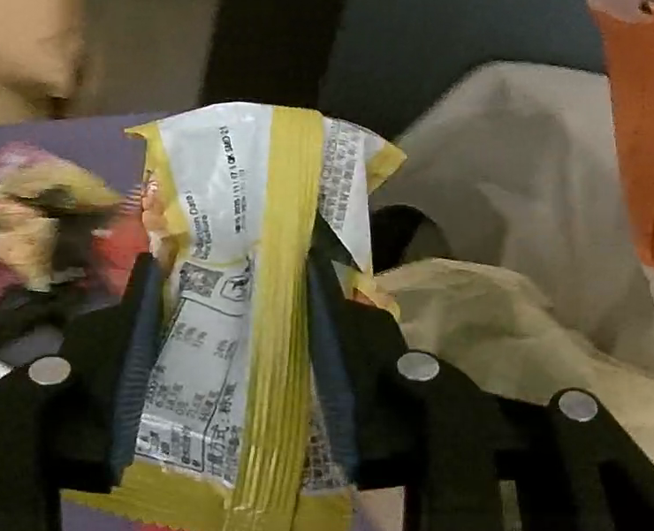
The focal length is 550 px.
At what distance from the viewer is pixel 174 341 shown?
11.4 cm

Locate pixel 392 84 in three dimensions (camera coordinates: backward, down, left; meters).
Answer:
(-0.492, -0.168, -0.066)

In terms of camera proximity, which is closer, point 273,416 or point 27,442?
point 27,442

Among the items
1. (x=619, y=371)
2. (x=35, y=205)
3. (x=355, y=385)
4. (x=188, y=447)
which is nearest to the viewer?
(x=355, y=385)

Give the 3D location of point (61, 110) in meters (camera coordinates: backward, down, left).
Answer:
(-0.507, -0.157, 0.280)

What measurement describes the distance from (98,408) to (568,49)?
0.611m

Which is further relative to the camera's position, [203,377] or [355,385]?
[203,377]

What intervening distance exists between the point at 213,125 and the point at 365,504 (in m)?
0.212

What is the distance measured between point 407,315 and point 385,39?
24.2 centimetres

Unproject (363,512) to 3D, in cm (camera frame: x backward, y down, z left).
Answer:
(-27.1, 13.3, -2.4)

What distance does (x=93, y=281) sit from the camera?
30.7 centimetres

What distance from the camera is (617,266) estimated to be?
0.384 meters

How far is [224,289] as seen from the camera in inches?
4.71

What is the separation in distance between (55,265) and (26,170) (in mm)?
110

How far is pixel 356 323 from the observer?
98 mm

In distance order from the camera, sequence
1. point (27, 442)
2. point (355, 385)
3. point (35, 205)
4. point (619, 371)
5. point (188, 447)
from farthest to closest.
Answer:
point (619, 371)
point (35, 205)
point (188, 447)
point (355, 385)
point (27, 442)

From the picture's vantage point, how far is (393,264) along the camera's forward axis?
2.231ft

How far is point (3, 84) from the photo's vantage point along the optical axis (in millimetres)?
464

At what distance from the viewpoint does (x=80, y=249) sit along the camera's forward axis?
1.005ft

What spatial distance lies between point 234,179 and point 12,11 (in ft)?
1.549

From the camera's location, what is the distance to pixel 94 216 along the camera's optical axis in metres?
0.324

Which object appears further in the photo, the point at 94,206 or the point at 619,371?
the point at 619,371

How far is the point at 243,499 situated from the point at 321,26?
1.466 ft
